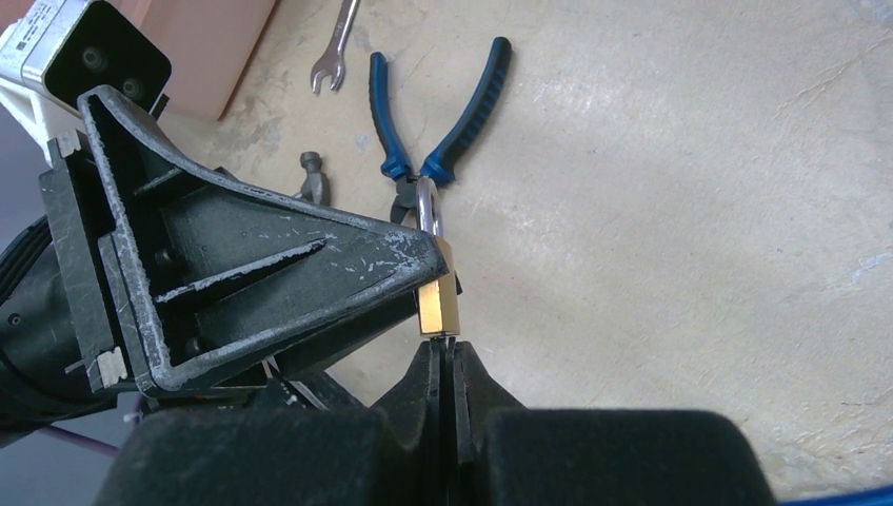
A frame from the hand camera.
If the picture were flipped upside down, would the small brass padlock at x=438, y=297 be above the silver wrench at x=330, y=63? yes
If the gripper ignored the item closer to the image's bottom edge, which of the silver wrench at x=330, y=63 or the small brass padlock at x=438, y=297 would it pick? the silver wrench
